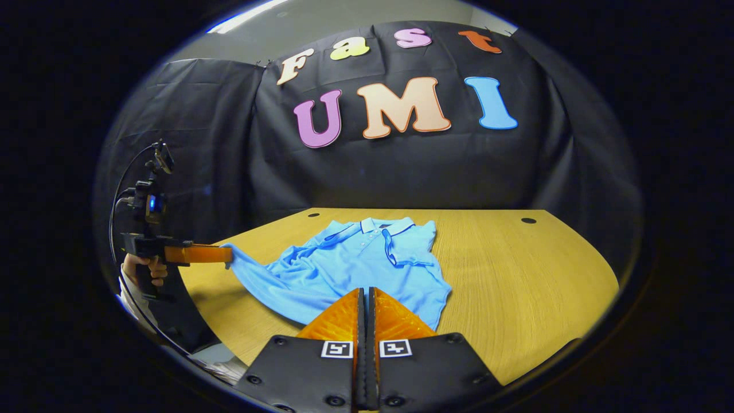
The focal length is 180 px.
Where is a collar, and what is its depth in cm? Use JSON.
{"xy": [370, 224], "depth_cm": 56.2}
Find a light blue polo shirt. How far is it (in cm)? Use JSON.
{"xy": [365, 254], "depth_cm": 40.0}
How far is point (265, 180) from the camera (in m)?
0.94
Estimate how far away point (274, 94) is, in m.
0.78
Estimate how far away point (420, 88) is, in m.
0.58
